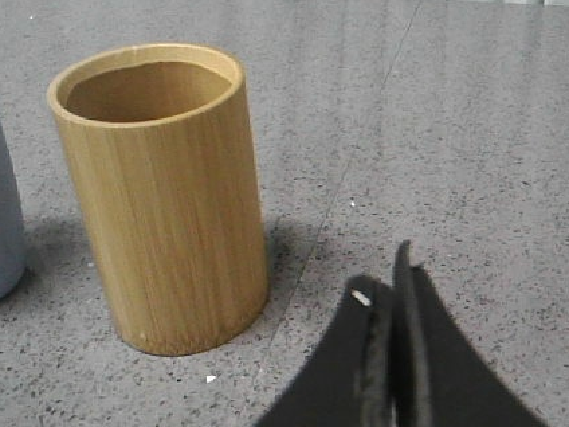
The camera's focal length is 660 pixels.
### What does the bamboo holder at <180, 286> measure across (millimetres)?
76 millimetres.

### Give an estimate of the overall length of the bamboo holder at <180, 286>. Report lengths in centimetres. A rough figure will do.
15 centimetres.

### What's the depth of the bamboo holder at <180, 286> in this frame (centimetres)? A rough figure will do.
30 centimetres.

